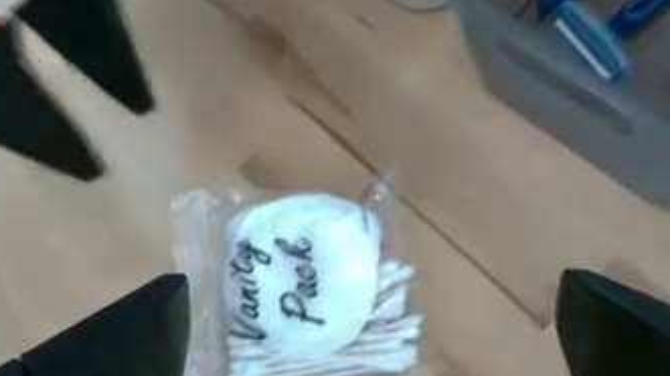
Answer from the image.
Query: What left-right shift would put the TCP in line with the white packet @ (300, 273)? Tell me briefly.
Result: Just about 22 millimetres left.
Query: how far till the fingertips are even with the grey bin @ (634, 122)
Tell me briefly.
Result: Something like 114 millimetres.
Query: hmm, the grey bin @ (634, 122)... left of my hand or right? Tell me briefly.
Result: right
Query: how far in front of the tool tip is the white packet @ (300, 273), along the approach
Tell me briefly.
Result: The white packet @ (300, 273): 147 millimetres.
